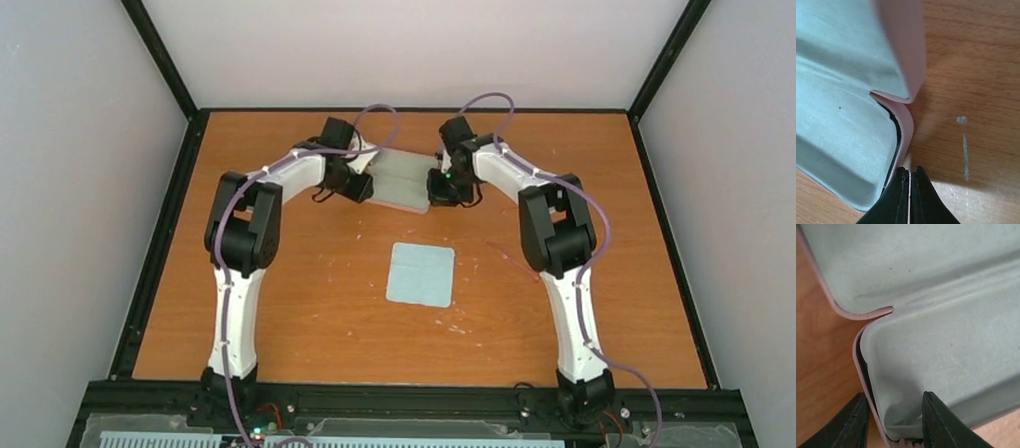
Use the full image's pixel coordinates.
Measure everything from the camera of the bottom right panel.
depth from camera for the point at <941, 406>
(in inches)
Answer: The camera is 3.0 in from the point at <941, 406>.
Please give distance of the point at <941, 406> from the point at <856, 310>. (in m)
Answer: The distance is about 0.062 m.
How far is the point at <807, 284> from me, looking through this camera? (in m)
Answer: Roughly 0.092 m from the viewpoint.
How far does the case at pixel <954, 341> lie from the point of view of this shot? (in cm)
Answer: I'd estimate 10.7 cm.
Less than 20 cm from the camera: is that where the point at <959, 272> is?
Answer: yep
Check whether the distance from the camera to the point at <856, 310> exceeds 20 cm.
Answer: nope
